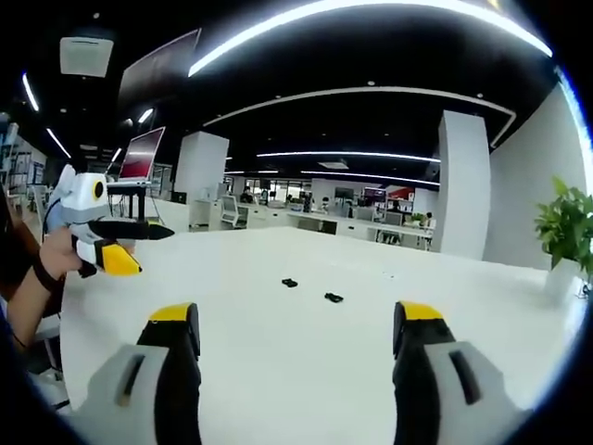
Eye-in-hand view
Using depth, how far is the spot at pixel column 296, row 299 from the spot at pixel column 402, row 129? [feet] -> approx. 12.6 feet
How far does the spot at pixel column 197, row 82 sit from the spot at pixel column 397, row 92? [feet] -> approx. 10.1 feet
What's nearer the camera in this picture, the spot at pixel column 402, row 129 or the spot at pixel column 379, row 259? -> the spot at pixel column 379, row 259
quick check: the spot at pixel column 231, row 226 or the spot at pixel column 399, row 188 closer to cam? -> the spot at pixel column 231, row 226
